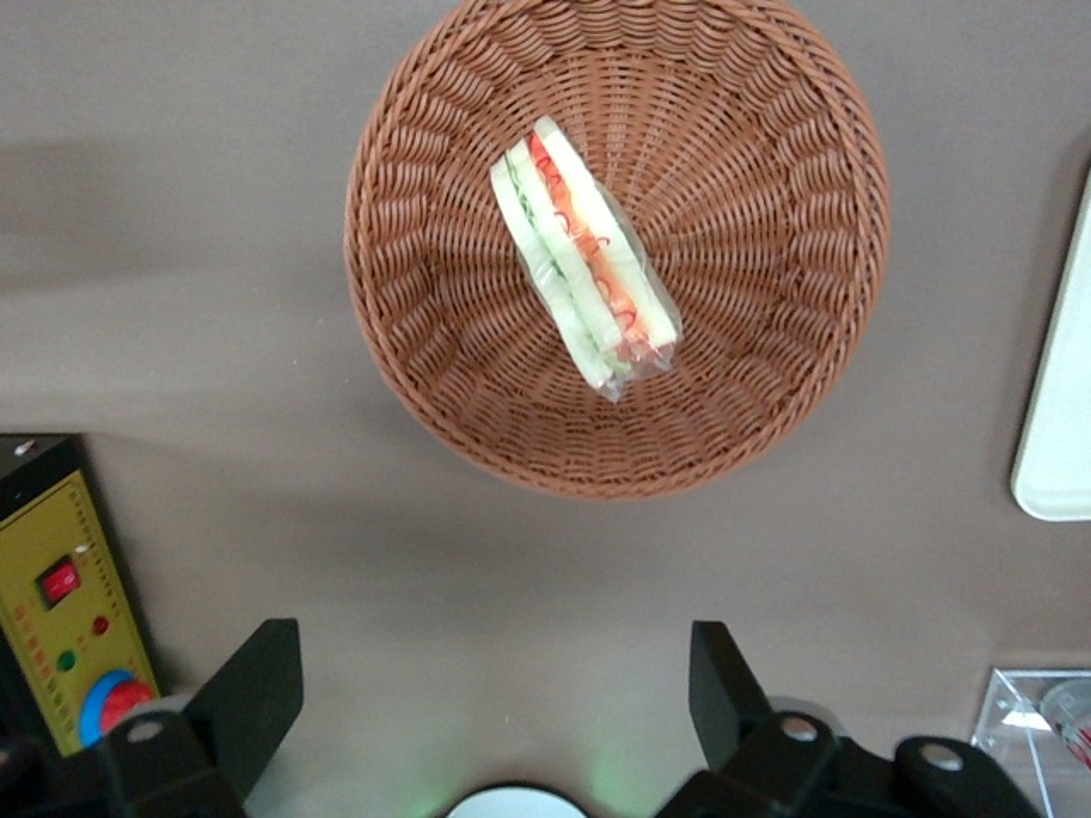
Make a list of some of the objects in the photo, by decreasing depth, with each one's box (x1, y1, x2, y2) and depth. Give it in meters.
- yellow control box: [0, 436, 159, 755], 0.468 m
- brown wicker basket: [346, 0, 888, 499], 0.370 m
- wrapped sandwich: [491, 118, 682, 400], 0.317 m

